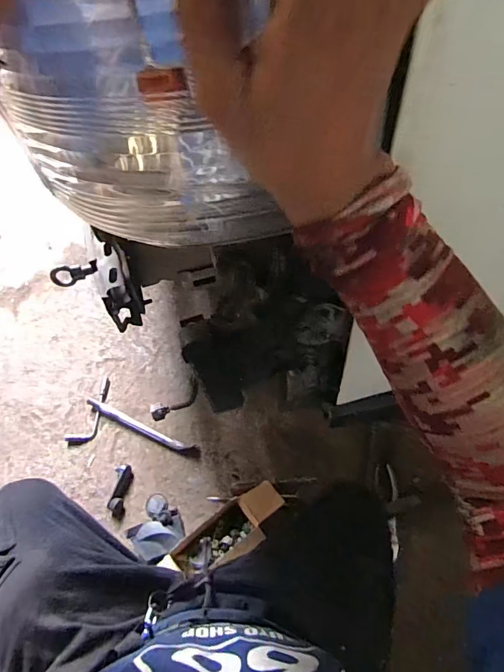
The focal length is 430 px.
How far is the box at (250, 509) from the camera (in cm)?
90.4
